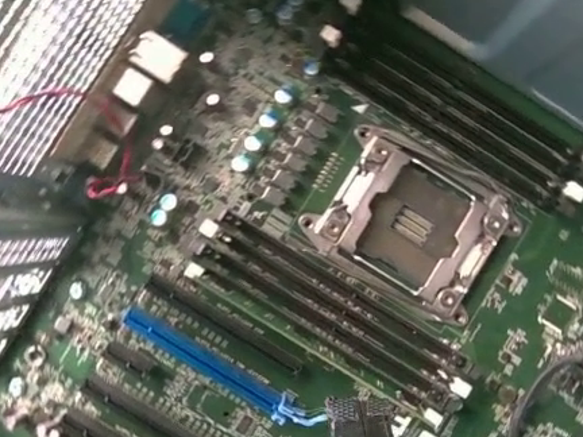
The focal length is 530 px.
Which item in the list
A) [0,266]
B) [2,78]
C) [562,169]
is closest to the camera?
[2,78]

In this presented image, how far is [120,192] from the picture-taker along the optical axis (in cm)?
27.6

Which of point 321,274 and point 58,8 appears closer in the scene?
point 58,8

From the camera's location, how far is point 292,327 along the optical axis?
11.00 inches

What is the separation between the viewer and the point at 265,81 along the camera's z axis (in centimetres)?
28.5

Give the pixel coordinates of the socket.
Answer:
[409, 224]

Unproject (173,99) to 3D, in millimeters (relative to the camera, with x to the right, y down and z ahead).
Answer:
(-62, -63, 287)

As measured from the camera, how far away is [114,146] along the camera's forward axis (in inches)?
10.74

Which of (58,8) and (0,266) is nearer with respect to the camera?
(58,8)

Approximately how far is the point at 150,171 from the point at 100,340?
0.094 metres

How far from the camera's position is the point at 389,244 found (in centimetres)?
27.8

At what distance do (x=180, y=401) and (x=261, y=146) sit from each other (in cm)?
14.1

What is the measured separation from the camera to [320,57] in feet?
0.874

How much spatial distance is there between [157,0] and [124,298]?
0.495 ft

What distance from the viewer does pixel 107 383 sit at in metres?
0.279

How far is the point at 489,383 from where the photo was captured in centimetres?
27.6

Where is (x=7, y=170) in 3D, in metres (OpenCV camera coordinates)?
(-0.119, -0.020, 0.232)

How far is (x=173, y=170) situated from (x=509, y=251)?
185 mm
